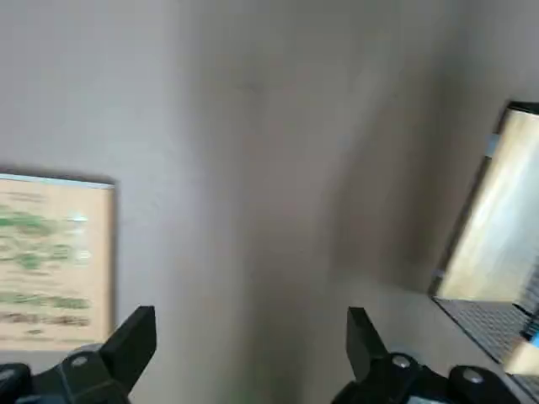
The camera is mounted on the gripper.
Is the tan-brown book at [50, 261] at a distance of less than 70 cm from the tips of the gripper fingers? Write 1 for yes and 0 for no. 1
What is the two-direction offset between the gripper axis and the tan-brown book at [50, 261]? left: 25.3 cm; down: 4.2 cm
